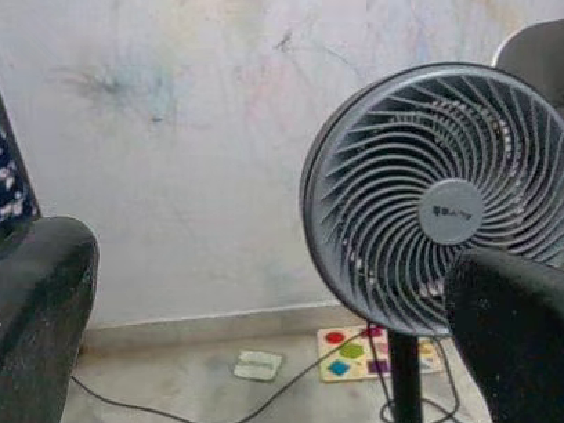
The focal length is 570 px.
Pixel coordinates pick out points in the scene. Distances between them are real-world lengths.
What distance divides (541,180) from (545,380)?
531 mm

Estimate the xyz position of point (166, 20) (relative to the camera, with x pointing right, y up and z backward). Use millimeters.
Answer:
(-245, 404, -1173)

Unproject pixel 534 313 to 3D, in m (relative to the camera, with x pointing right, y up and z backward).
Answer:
(0.035, -0.014, -0.080)

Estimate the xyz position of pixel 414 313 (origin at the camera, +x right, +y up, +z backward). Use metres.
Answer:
(0.130, -0.101, -0.566)

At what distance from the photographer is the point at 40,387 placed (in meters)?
0.070

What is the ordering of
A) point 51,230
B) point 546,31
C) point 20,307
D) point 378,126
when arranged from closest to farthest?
point 20,307 → point 51,230 → point 378,126 → point 546,31

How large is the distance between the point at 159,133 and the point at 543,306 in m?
1.241

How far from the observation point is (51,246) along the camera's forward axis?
80 mm

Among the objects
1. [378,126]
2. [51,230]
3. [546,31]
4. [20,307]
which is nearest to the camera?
[20,307]

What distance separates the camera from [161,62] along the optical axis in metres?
1.206

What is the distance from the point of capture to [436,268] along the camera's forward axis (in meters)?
0.560

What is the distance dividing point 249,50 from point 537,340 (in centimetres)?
118.6

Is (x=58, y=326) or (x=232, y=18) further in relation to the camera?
(x=232, y=18)

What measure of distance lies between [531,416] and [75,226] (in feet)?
0.242

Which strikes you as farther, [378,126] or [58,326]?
[378,126]

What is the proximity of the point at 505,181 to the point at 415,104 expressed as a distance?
117 millimetres

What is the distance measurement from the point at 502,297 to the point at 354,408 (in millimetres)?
1170

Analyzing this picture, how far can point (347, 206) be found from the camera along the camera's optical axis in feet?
1.774

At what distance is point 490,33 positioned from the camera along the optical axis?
3.952 ft

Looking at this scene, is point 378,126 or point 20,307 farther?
point 378,126

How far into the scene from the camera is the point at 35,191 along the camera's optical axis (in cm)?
130.5

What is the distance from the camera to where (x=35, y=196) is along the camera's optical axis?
1303 millimetres

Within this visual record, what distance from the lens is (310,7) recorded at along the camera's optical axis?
1.174 m
